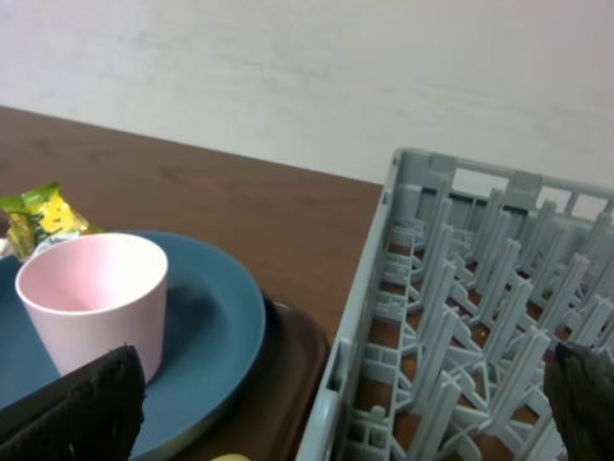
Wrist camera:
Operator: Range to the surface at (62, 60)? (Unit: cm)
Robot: 65.8 cm.
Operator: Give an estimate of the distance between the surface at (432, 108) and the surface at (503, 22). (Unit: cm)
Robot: 12.7 cm.
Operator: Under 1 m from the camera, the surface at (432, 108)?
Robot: Yes.
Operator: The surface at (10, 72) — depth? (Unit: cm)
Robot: 69.1 cm.
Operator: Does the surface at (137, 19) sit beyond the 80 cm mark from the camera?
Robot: No.
